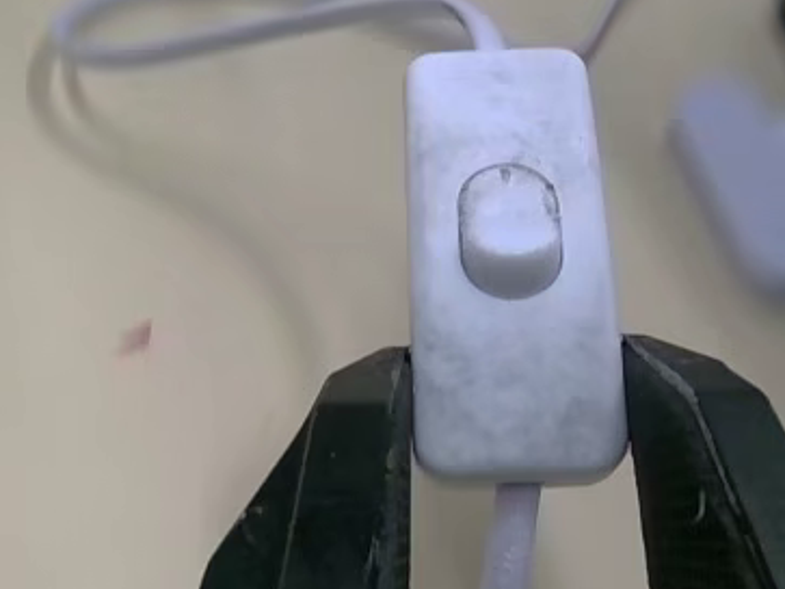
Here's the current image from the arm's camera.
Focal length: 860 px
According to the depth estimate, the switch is 3.7 inches from the camera.
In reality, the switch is 0.4 inches wide.
